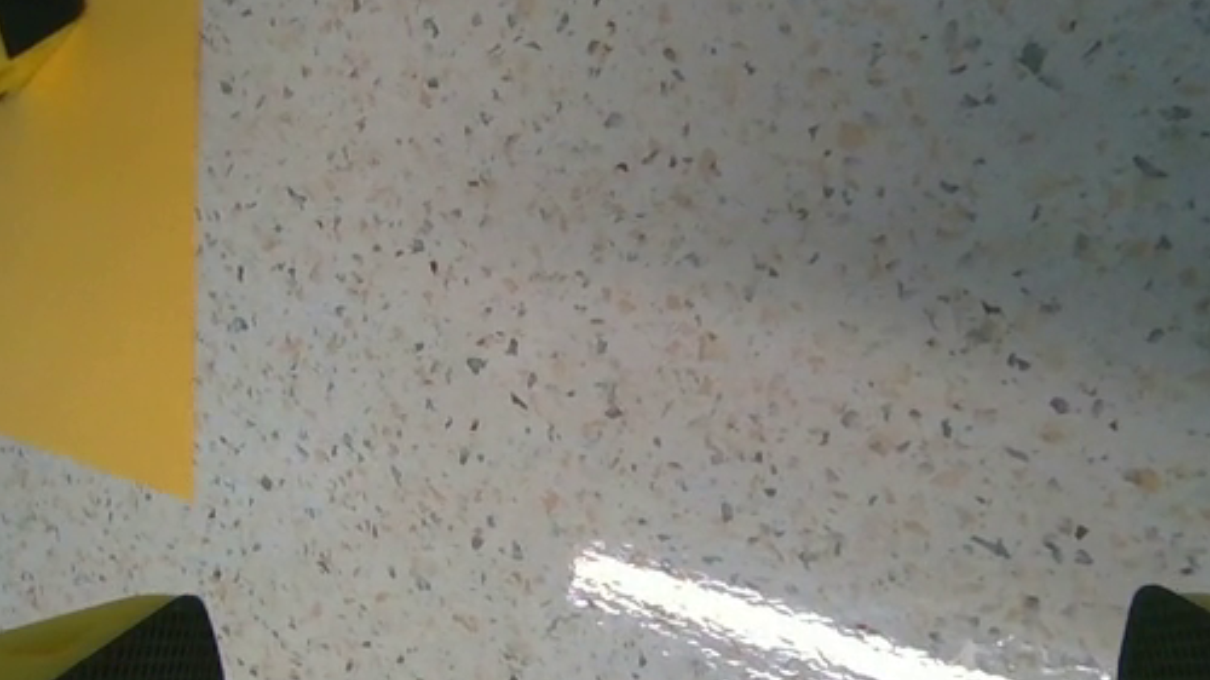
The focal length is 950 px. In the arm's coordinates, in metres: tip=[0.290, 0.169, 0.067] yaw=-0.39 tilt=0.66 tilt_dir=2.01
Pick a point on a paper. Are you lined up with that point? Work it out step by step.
Paper: at (37, 257)
Where the gripper would land if lowered straight down: (863, 505)
Gap right in the picture ~ -0.234 m
Gap up in the picture ~ 0.041 m
Picture right, in the arm's axes = (cos(yaw), sin(yaw)) = (cos(-0.39), sin(-0.39)) = (0.925, -0.380)
Picture up, in the arm's axes = (-sin(yaw), cos(yaw)) = (0.380, 0.925)
Move = gap right * picture right + gap up * picture up = -0.234 * (0.925, -0.380) + 0.041 * (0.380, 0.925) = (-0.201, 0.127) m
Goal = tip + move = (0.290, 0.169) + (-0.201, 0.127) = (0.089, 0.296) m
Length of the move = sqrt((-0.201)**2 + 0.127**2) = 0.238 m
Lined up (within 0.02 m)? 0.238 >= 0.02, so no
